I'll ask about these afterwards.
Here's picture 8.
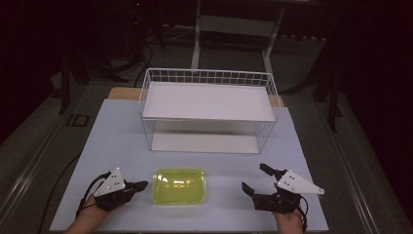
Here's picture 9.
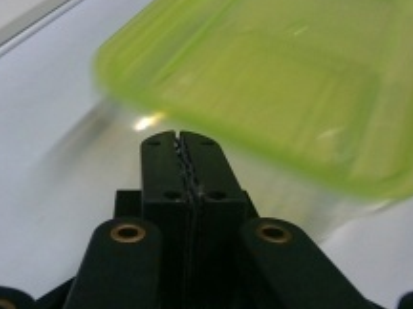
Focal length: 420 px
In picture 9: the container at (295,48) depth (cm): 24.5
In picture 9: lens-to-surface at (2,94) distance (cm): 19.3
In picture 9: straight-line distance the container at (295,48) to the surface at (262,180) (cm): 9.9
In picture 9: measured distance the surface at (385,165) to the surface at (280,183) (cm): 5.0
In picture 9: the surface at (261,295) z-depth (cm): 5.4
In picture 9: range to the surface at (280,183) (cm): 18.0
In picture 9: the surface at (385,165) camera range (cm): 19.5
